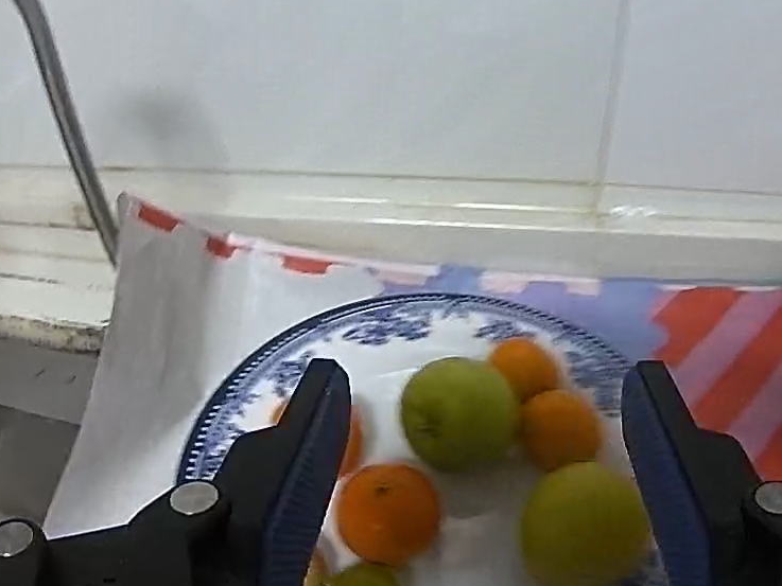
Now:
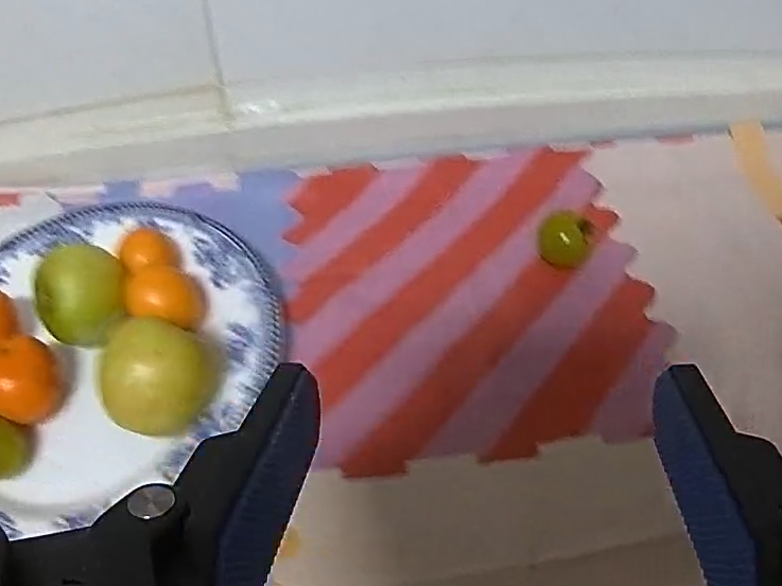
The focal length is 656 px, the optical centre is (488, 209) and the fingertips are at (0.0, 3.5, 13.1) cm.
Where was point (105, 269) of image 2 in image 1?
[495, 393]
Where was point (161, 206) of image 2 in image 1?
[515, 305]
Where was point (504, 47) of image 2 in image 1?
out of view
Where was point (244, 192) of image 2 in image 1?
[604, 300]
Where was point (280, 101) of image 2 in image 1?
[657, 210]
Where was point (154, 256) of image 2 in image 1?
[536, 375]
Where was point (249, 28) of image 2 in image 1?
[650, 132]
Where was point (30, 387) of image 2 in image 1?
[407, 527]
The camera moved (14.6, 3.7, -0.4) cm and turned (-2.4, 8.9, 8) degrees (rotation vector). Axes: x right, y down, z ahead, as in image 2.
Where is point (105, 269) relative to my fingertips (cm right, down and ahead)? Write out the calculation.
Match in image 1: (495, 393)
Lens distortion: too large to triangulate
Depth by eye: about 25.4 cm
Right of the camera: about -17.0 cm
Down from the camera: about 2.7 cm
From the fingertips = (right, down, depth) - fingertips = (-17.0, 2.7, 25.4) - (0.0, 3.5, 13.1) = (-17.0, -0.8, 12.3) cm
Would the fingertips close on that exact spot? no
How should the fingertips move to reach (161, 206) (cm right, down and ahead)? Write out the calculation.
Match in image 1: (515, 305)
Lens distortion: too large to triangulate
Depth by eye: about 32.6 cm
Right of the camera: about -17.8 cm
Down from the camera: about -0.2 cm
From the fingertips = (right, down, depth) - fingertips = (-17.8, -0.2, 32.6) - (0.0, 3.5, 13.1) = (-17.8, -3.7, 19.5) cm
Would the fingertips close on that exact spot? no
